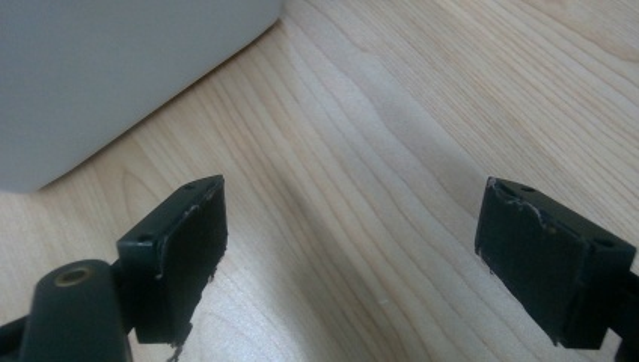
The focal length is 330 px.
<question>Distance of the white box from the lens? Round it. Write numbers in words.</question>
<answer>twelve centimetres</answer>
